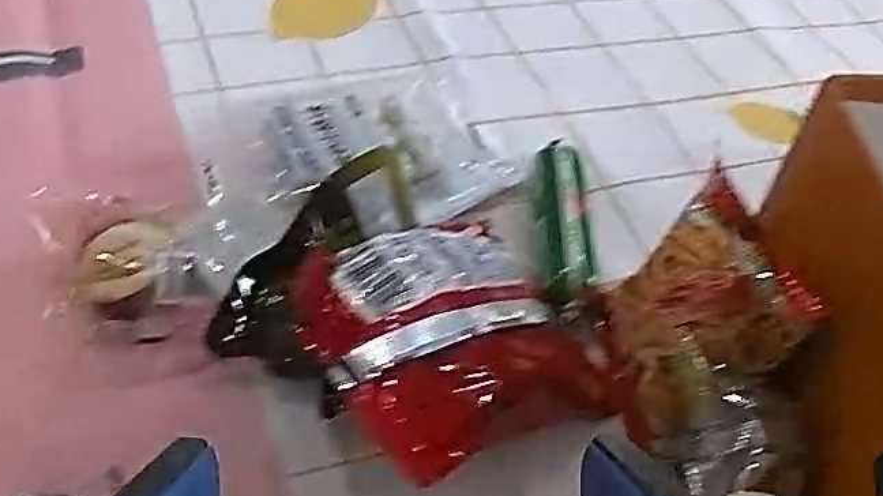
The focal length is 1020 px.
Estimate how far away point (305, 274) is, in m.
0.31
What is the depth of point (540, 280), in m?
0.38
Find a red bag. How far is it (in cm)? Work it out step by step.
Location: (443, 349)
Edges: (405, 232), (490, 445)
Size in the image = √((490 - 405)² + (445 - 232)²) = 229 px
Physical size ≈ 7.3 cm
Depth = focal length × physical size / size in the image = 1020 × 7.3 / 229 = 32.5 cm
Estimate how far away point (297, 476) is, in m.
0.32
